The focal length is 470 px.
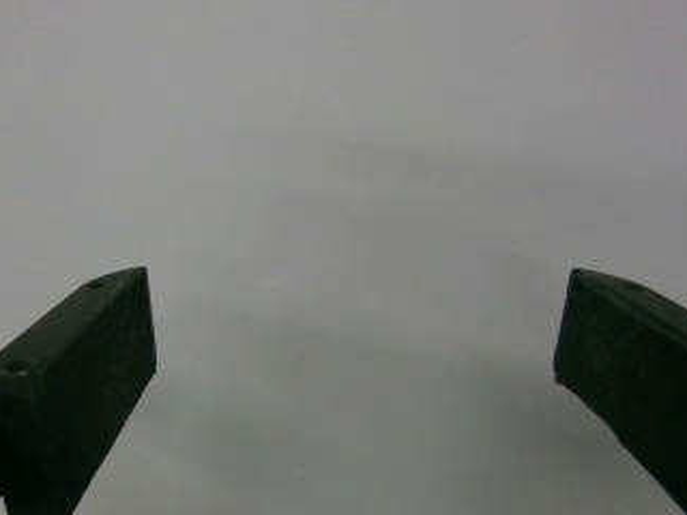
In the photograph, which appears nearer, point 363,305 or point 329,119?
point 363,305

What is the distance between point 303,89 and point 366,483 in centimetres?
13.6

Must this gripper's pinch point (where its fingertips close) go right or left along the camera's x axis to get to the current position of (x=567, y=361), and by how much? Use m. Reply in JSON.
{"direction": "right", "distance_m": 0.043}

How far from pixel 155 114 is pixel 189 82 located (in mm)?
20

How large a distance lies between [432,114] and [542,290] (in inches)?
2.88

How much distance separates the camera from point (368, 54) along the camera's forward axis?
18.5cm

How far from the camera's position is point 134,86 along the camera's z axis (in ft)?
0.589

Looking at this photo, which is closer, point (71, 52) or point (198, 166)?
point (198, 166)

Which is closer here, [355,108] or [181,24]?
[355,108]

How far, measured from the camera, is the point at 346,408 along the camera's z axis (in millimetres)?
116

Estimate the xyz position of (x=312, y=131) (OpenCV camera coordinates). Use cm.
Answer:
(-1.1, -4.4, 16.4)

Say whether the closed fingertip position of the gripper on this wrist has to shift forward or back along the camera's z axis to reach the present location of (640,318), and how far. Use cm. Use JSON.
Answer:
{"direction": "back", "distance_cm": 3.7}

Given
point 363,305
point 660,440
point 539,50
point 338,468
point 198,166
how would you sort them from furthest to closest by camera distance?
point 539,50 → point 198,166 → point 363,305 → point 338,468 → point 660,440

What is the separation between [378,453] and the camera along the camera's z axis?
0.364ft

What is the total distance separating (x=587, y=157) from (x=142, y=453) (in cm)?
15.8

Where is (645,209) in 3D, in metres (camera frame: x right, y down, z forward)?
(0.090, -0.015, 0.146)

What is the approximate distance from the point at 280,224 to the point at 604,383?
0.309 ft

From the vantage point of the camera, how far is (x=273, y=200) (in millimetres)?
149

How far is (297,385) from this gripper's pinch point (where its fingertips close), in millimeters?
30

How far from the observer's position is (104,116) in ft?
0.562

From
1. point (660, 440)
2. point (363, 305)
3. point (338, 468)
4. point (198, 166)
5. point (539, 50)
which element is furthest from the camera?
point (539, 50)

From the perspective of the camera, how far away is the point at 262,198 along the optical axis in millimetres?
149

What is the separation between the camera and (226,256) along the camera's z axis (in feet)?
0.454

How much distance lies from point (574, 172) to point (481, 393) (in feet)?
0.263

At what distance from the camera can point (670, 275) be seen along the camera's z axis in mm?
135

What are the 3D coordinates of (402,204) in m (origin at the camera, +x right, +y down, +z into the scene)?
(0.018, -0.016, 0.147)

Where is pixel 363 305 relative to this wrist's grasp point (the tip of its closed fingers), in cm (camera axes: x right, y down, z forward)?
(0.4, 0.7, 1.8)
